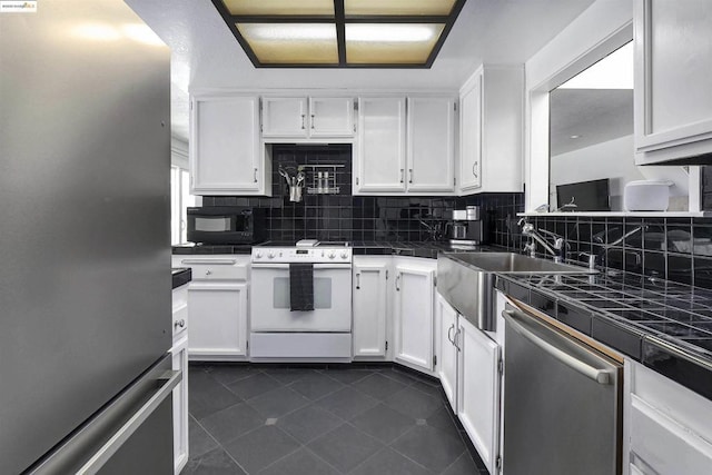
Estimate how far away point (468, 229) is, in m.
2.656
